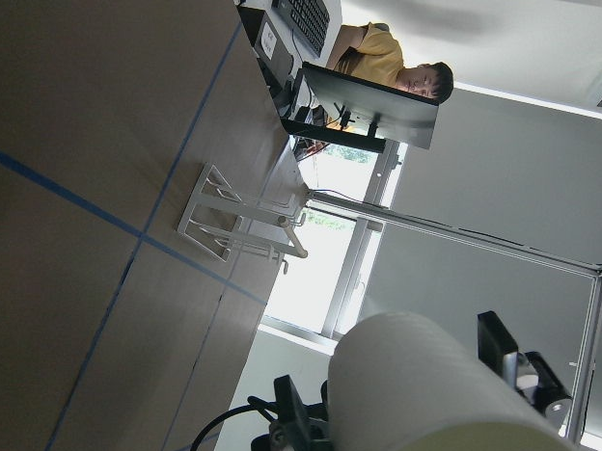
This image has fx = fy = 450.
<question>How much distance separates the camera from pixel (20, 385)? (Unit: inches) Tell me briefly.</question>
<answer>Pixel (20, 385) has a depth from the camera of 20 inches.</answer>
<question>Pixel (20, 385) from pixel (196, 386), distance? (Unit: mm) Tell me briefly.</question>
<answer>Going straight from pixel (20, 385) to pixel (196, 386) covers 563 millimetres.</answer>
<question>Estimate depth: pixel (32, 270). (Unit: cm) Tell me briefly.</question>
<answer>The depth of pixel (32, 270) is 48 centimetres.</answer>
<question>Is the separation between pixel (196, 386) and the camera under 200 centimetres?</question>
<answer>Yes</answer>
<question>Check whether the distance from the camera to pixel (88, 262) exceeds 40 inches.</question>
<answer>No</answer>
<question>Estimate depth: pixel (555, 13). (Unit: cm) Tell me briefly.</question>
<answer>Looking through the camera, pixel (555, 13) is about 201 centimetres away.</answer>
